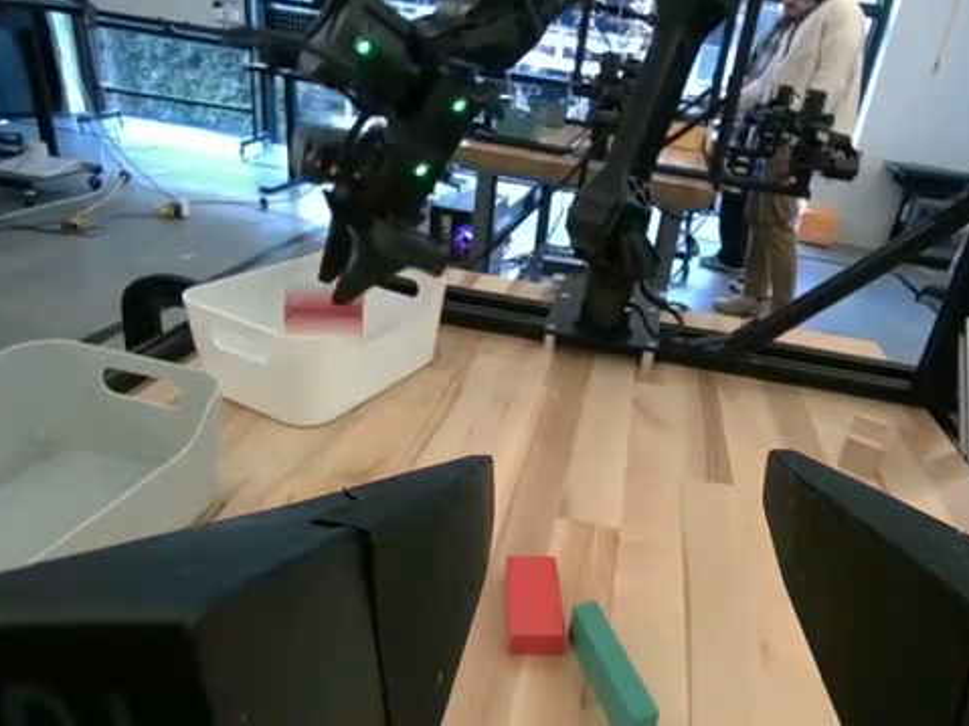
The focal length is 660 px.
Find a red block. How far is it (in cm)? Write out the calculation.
Pixel: (537, 621)
Edge pixels: (506, 607), (561, 603)
Span in pixels = √((561 − 506)² + (607 − 603)²) = 55 px
True span ≈ 3.0 cm
Depth = focal length × true span / span in pixels = 660 × 3.0 / 55 = 36.0 cm
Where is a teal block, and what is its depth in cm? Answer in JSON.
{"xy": [618, 686], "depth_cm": 31.5}
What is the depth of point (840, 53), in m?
2.080
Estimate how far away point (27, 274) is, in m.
2.532
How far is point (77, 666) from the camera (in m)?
0.036
